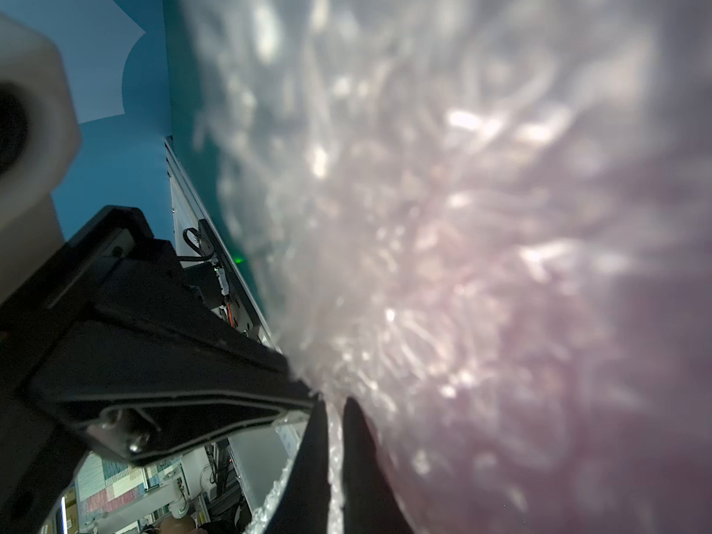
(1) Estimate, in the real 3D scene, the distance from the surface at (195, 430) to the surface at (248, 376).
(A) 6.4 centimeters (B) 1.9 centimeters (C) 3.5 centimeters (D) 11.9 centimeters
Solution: C
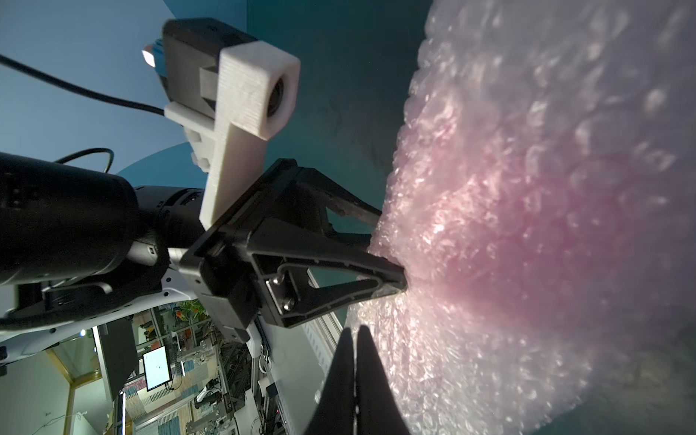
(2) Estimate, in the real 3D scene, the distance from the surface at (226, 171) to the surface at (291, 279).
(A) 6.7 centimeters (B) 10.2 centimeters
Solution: A
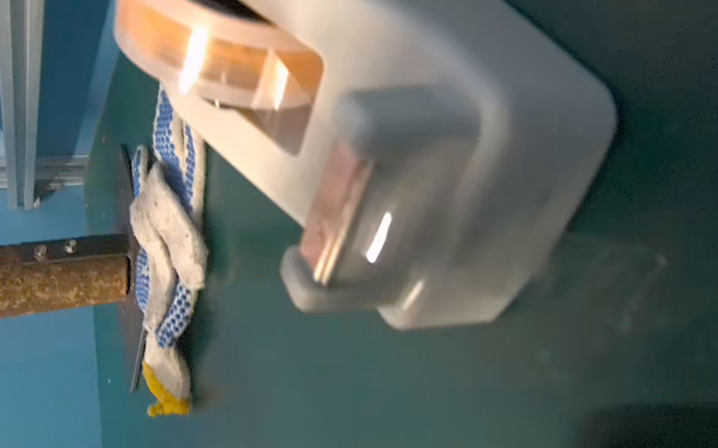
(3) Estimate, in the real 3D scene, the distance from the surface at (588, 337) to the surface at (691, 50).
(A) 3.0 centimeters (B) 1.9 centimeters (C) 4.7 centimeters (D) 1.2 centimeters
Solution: C
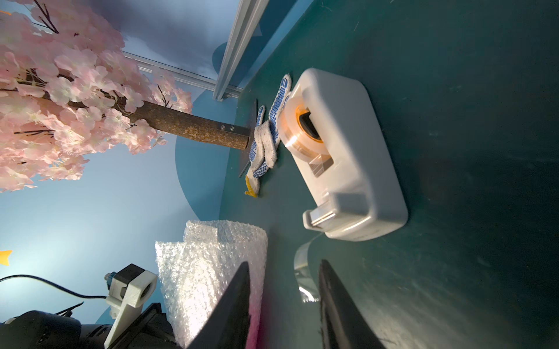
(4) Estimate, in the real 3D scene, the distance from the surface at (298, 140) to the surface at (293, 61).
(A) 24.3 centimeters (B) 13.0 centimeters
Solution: A
